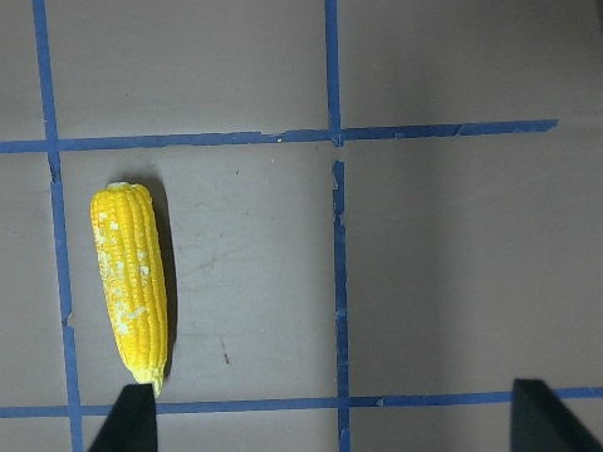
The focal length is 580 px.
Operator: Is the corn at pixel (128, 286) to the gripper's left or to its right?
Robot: Left
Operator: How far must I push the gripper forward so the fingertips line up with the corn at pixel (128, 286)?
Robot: About 11.6 inches
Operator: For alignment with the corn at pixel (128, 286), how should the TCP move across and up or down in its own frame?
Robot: Left: 5.4 inches, down: 2.2 inches
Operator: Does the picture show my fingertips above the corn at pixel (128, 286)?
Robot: No
